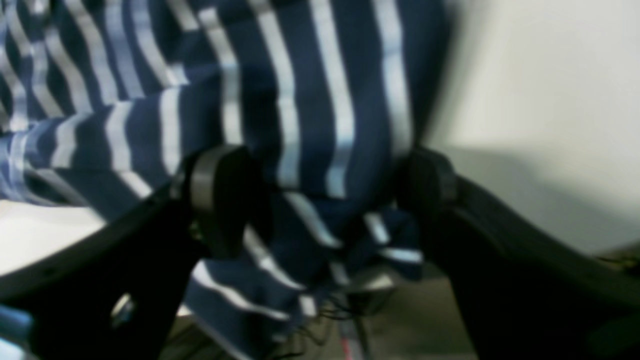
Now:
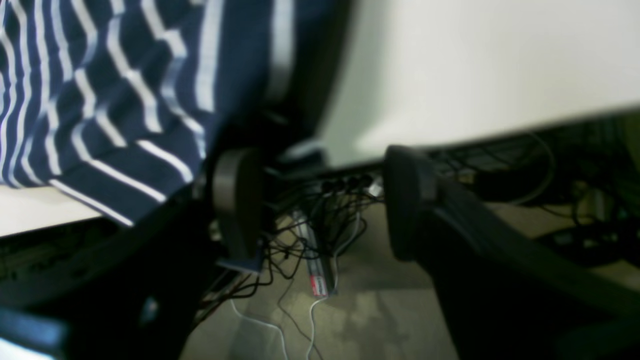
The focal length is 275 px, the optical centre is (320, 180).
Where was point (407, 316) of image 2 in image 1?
out of view
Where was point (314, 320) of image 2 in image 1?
out of view
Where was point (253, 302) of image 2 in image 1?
out of view
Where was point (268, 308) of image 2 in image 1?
out of view
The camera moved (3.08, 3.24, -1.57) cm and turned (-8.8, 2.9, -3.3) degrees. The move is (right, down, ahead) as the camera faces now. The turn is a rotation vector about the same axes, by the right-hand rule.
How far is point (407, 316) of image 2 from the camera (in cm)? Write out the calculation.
Same point in image 1: out of view, so can't triangulate
Depth ~ 84.6 cm
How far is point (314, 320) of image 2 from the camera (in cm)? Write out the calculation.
Same point in image 1: out of view, so can't triangulate
Depth ~ 95.3 cm
